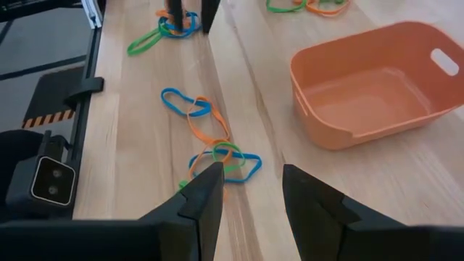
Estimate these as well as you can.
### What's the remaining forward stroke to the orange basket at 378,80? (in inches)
About 7.4 in

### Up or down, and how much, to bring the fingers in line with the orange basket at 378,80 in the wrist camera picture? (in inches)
Up: 0.6 in

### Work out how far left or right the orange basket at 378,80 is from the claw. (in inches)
Right: 6.4 in

